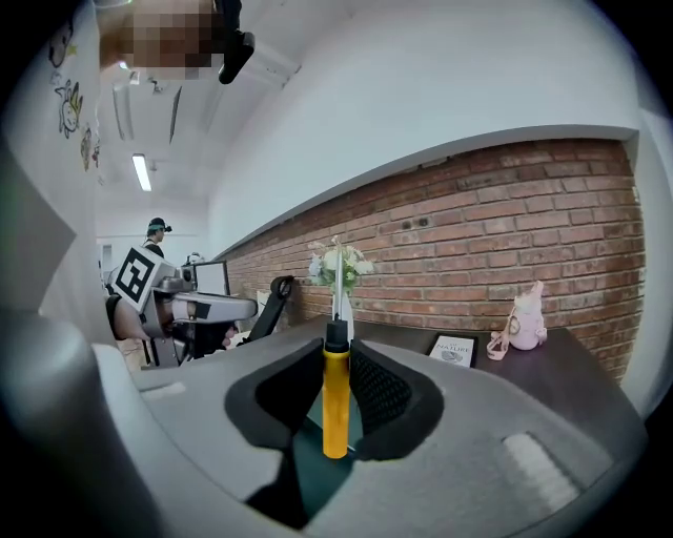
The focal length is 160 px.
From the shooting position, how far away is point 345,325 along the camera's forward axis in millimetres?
110

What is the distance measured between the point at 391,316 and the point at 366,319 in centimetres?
14.2

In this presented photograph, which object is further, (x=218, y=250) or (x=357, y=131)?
(x=218, y=250)

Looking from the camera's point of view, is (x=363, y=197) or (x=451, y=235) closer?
(x=451, y=235)

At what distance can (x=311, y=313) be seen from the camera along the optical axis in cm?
106.0

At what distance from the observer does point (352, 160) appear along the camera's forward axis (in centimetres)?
61.3

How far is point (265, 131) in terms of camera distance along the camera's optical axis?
1164mm

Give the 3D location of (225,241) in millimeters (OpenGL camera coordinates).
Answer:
(-1621, 336, -2074)

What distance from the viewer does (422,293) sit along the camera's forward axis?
0.601 m

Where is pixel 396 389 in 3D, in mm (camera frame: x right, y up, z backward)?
(29, -59, -61)

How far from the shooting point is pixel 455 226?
502 millimetres

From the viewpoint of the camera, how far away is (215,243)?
268.2cm

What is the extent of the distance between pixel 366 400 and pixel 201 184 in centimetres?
439.8

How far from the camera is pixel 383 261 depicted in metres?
0.707

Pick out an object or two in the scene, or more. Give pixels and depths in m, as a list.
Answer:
- screwdriver (334, 398): 0.101 m

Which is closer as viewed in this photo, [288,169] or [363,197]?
[363,197]

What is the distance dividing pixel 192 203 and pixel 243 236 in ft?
11.415

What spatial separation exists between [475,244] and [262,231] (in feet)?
5.025
